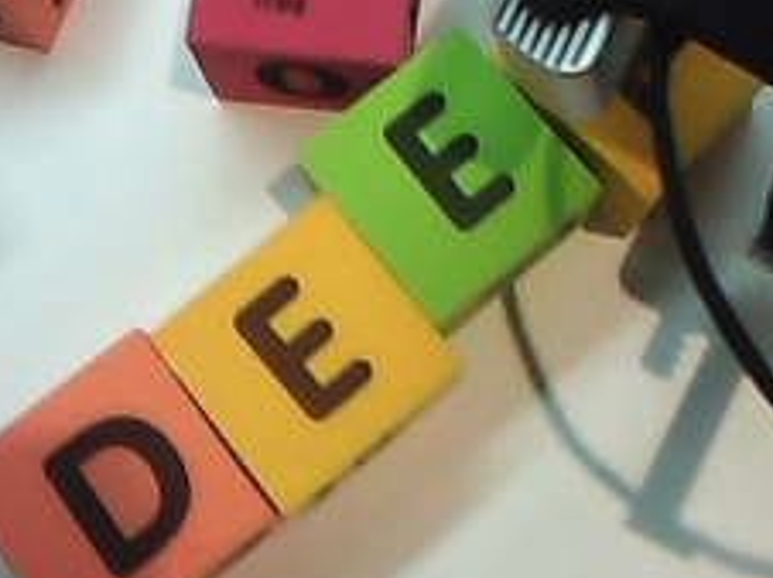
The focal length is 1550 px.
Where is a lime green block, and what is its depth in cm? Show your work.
Position in the image: (442, 165)
Opposite edges: (377, 87), (525, 262)
Size in the image = sqrt((525 - 377)^2 + (262 - 87)^2) = 229 px
Real size ≈ 5.2 cm
Depth = focal length * real size / size in the image = 1550 * 5.2 / 229 = 35.2 cm
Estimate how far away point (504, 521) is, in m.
0.378
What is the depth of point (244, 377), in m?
0.337
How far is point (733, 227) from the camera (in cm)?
39.7
